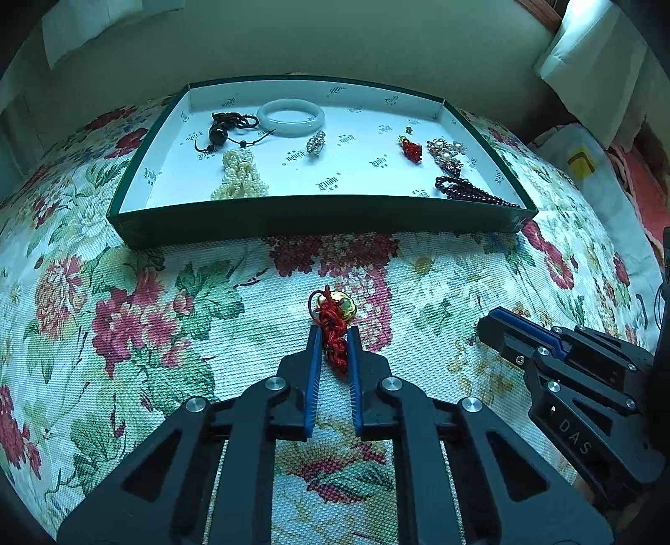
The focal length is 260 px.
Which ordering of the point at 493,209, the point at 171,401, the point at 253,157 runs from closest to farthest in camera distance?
the point at 171,401, the point at 493,209, the point at 253,157

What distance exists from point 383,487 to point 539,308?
18.6 cm

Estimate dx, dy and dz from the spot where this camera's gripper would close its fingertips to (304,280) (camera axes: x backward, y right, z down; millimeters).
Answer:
(-17, -17, -29)

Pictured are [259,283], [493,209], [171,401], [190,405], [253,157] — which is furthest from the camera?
[253,157]

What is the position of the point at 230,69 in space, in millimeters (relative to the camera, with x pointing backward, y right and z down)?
(-311, -175, -338)

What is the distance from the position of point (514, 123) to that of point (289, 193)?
0.751 metres

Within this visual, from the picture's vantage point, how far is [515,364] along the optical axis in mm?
108

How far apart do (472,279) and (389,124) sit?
0.201m

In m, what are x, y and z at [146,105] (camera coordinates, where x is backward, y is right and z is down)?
(-0.271, -0.307, -0.269)

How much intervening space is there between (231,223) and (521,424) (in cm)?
22.8

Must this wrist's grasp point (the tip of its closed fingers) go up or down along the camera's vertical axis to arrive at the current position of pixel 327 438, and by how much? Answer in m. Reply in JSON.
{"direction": "down", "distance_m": 0.046}

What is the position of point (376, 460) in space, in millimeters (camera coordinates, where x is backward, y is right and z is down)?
(-103, 21, 95)

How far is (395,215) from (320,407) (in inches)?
4.73

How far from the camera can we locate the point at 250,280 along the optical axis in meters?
0.141

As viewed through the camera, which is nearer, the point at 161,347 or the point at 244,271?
the point at 161,347

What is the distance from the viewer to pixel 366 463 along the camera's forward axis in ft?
0.333

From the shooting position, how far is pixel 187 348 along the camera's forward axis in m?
0.115

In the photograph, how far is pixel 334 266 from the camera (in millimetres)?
155

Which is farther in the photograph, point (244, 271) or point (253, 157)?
point (253, 157)

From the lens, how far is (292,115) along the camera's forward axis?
238 millimetres

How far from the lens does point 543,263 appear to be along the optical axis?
19.9 cm

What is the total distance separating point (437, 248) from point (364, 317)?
0.263 ft

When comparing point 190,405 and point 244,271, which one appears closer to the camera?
point 190,405

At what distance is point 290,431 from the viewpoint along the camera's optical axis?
0.211ft

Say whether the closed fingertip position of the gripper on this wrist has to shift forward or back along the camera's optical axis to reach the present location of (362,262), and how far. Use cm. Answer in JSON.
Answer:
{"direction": "forward", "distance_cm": 3.0}

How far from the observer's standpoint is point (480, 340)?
14.6 cm

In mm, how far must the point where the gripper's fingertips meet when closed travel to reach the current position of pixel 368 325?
21
